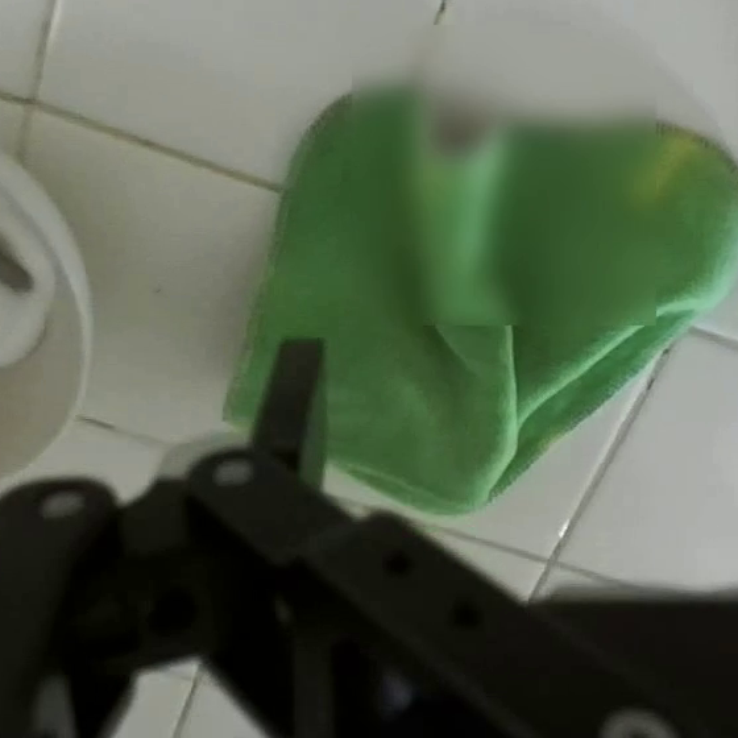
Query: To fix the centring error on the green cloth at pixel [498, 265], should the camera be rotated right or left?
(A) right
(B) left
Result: A
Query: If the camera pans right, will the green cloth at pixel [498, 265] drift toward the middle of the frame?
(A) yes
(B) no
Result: A
